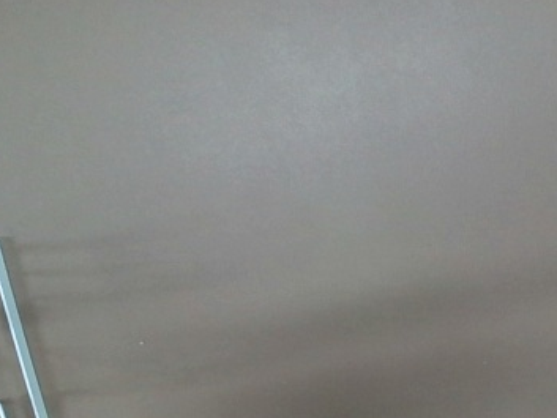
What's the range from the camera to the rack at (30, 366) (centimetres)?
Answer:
55.9 centimeters
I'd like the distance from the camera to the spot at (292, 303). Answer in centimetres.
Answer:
52.5 centimeters
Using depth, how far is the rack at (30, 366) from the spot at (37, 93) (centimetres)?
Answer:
23.4 centimeters
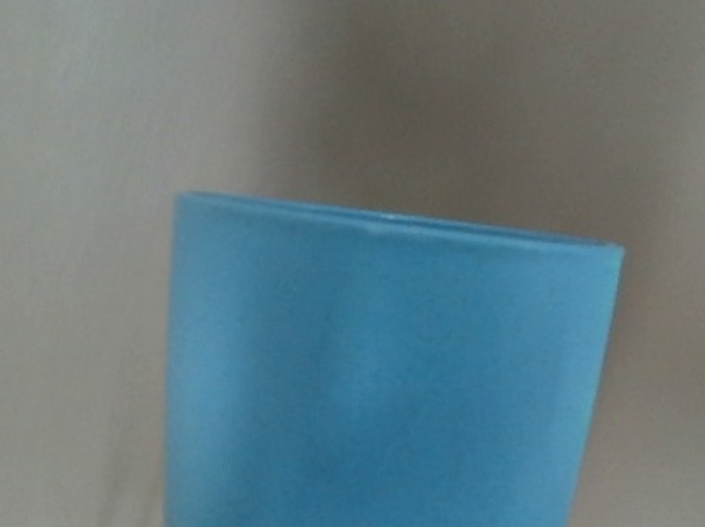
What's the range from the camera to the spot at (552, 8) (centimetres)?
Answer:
43.7 centimeters
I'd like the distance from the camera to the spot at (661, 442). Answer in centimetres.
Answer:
54.3 centimeters
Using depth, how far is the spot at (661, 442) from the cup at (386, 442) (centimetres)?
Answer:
51.1 centimeters
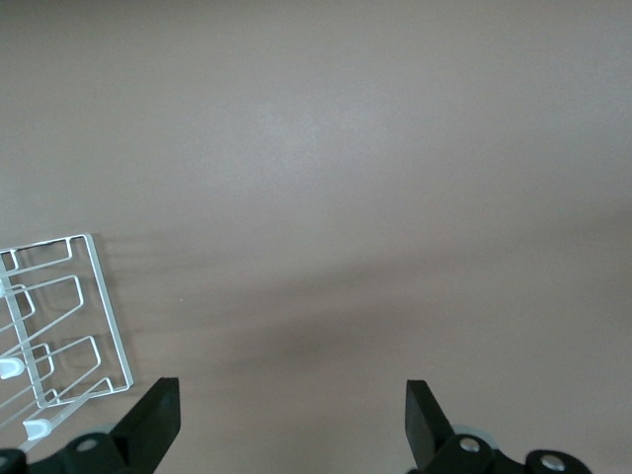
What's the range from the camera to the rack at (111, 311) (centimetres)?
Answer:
53.1 centimeters
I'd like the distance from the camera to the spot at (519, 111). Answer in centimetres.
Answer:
49.9 centimeters
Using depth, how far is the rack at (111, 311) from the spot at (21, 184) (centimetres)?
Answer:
20.7 centimeters
